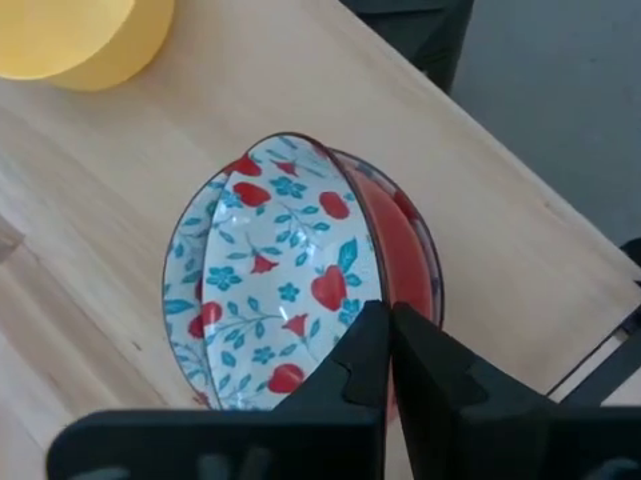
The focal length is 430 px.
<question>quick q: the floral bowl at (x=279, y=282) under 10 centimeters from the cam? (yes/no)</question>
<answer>No</answer>
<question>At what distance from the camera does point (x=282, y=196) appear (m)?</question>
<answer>0.162</answer>
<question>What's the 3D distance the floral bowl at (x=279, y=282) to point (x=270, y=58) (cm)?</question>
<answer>13.6</answer>
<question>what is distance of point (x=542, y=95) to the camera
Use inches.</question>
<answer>44.2</answer>
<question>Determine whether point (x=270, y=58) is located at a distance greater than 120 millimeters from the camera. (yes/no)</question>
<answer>Yes</answer>
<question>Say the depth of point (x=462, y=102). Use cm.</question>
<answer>116.1</answer>
